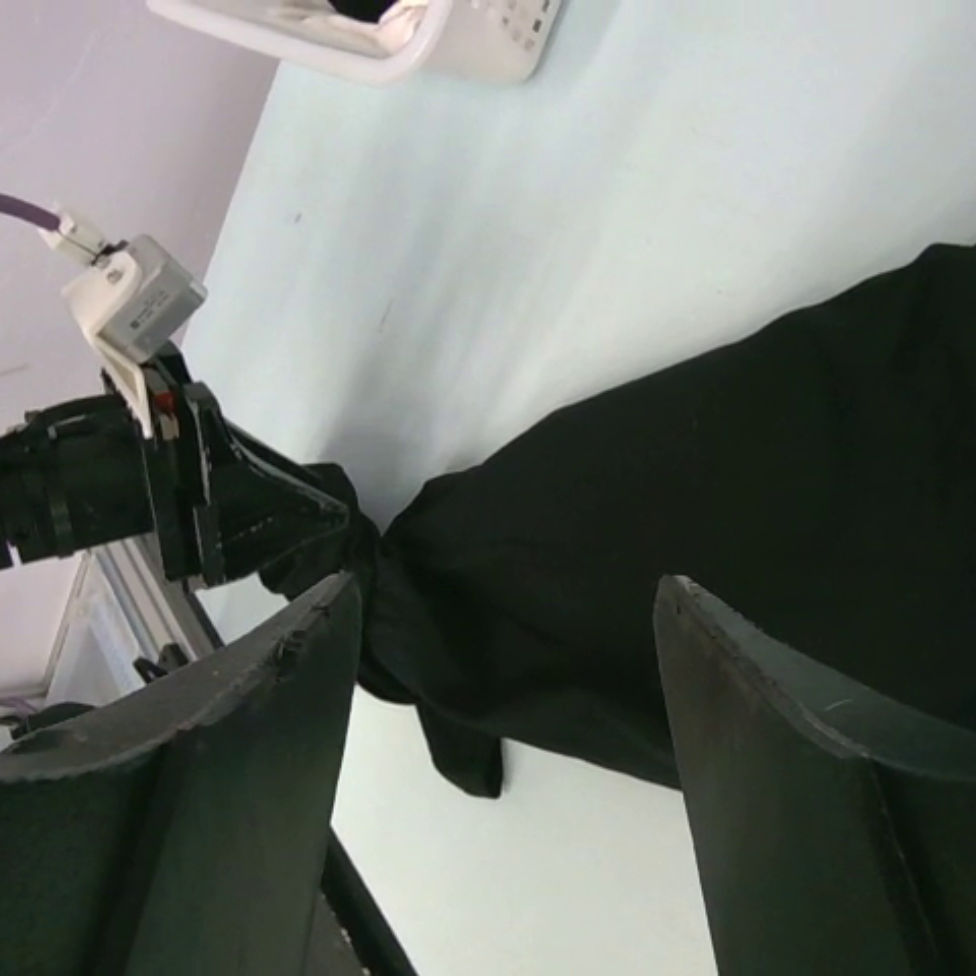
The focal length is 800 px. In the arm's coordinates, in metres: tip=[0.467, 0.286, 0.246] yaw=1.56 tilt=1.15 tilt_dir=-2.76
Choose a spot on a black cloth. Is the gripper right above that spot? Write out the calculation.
Black cloth: at (903, 476)
Where the gripper would land: (857, 580)
Error right in the picture ≈ 0.020 m
Error up in the picture ≈ 0.038 m
Picture right, in the arm's axes = (cos(yaw), sin(yaw)) = (cos(1.56), sin(1.56)) = (0.011, 1.000)
Picture up, in the arm's axes = (-sin(yaw), cos(yaw)) = (-1.000, 0.011)
Move = error right × picture right + error up × picture up = 0.020 × (0.011, 1.000) + 0.038 × (-1.000, 0.011) = (-0.038, 0.020) m
Goal = tip + move = (0.467, 0.286) + (-0.038, 0.020) = (0.429, 0.306) m
Distance to move = √((-0.038)² + 0.020²) = 0.043 m
Lined up (within 0.02 m)? 0.043 ≥ 0.02, so no
